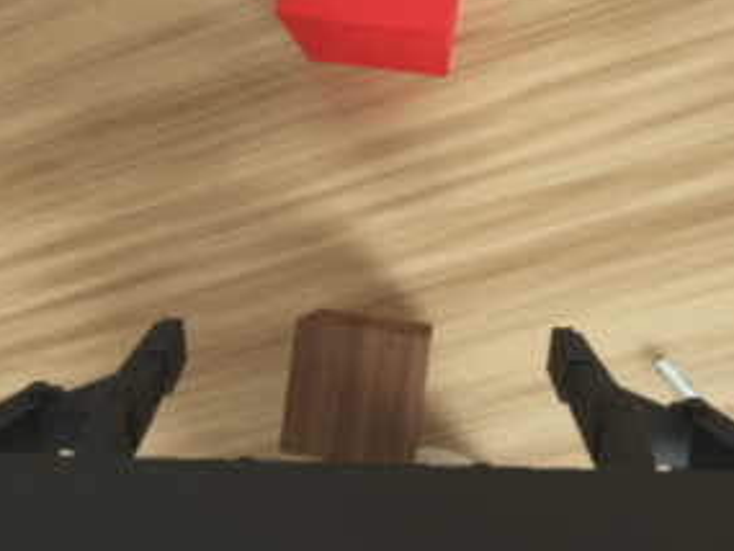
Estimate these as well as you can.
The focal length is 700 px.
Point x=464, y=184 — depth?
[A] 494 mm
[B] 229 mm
[B]
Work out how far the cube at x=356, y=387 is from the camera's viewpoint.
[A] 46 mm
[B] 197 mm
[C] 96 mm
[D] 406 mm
[B]
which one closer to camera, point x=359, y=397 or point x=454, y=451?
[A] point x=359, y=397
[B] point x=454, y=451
[A]
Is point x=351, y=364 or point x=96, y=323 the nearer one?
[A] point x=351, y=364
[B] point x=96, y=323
[A]
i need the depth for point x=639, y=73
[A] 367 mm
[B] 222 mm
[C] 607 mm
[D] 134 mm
[B]
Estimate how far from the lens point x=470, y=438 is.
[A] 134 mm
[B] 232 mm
[B]
